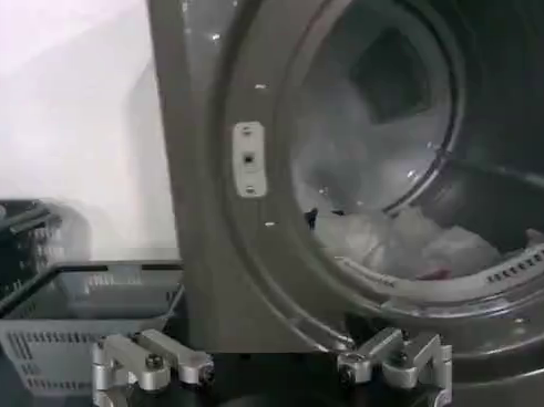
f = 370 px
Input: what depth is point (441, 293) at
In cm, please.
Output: 6.7
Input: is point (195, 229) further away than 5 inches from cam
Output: No.
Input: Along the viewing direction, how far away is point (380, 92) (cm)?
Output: 14.9
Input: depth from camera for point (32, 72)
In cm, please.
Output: 14.3
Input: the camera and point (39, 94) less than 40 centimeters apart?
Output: Yes.
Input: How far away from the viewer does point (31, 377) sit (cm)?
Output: 11.0
